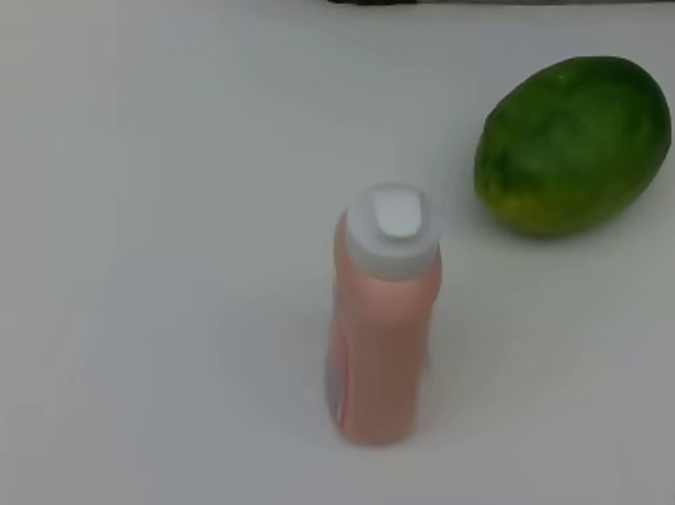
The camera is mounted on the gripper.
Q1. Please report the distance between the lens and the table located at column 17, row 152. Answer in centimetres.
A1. 47.6

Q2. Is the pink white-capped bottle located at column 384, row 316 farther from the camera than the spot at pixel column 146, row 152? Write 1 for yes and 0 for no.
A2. 0

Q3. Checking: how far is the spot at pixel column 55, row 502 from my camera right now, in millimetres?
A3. 383

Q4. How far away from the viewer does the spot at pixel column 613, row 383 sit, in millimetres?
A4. 424

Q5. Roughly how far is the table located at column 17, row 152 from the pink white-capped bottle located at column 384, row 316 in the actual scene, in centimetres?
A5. 21.9

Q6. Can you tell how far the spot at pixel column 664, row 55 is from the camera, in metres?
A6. 0.533

